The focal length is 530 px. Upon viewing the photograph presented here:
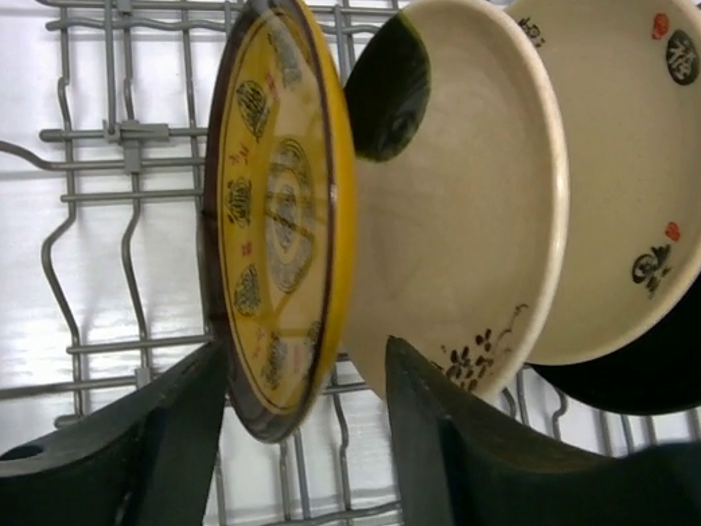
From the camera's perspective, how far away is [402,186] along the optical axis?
0.713 ft

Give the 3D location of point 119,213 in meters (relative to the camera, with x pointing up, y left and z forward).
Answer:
(0.023, 0.108, 0.244)

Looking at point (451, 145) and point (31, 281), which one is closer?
point (451, 145)

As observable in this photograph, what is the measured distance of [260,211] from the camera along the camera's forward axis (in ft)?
0.60

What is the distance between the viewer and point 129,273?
0.787 feet

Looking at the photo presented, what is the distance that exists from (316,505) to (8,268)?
0.17 meters

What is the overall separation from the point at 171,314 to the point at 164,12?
15.3 centimetres

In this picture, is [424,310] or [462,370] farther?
[424,310]

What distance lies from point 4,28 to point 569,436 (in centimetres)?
34.5

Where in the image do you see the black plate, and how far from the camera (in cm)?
(658, 382), 19.9 cm

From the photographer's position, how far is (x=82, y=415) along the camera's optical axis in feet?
0.73

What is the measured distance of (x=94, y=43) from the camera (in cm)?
25.6

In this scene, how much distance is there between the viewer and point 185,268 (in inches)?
9.71

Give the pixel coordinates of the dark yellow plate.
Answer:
[281, 213]

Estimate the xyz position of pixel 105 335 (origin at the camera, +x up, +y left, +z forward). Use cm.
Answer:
(-3.3, 11.0, 23.3)

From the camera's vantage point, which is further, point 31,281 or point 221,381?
point 31,281

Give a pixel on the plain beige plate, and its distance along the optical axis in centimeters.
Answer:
[645, 159], 18.4 centimeters

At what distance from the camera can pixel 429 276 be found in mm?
200

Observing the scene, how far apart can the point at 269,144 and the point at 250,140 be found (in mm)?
17

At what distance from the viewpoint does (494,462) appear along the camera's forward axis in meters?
0.07
